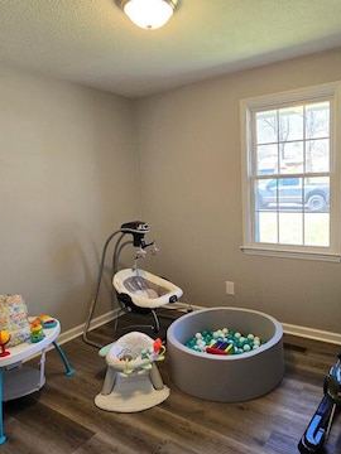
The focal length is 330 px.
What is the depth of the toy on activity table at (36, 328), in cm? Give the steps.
Edge pixels: (33, 318), (38, 342)
Actual span: about 15.7 cm
Span in pixels = sqrt((38 - 33)^2 + (342 - 318)^2) = 25 px
Depth = focal length * actual span / span in pixels = 330 * 15.7 / 25 = 207.2 cm
